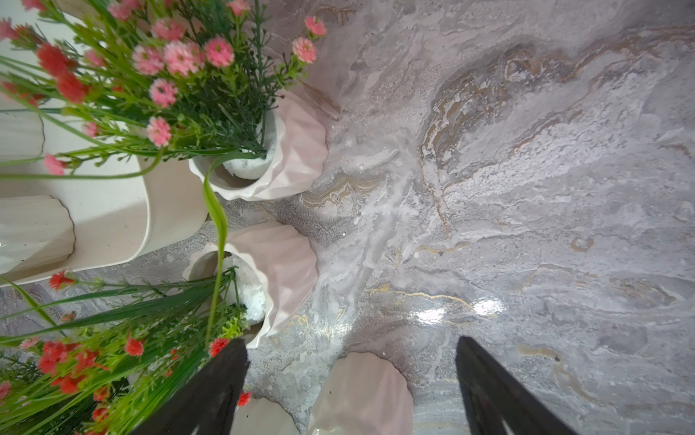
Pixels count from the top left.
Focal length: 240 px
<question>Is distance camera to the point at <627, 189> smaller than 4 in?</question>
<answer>no</answer>
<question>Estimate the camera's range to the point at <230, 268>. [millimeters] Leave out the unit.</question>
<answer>204</answer>
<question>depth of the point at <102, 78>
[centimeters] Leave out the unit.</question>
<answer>9.4</answer>
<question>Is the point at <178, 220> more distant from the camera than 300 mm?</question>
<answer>no</answer>
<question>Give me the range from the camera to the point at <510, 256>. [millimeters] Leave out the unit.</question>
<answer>205</answer>
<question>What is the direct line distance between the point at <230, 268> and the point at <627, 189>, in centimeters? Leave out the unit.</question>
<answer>31.0</answer>
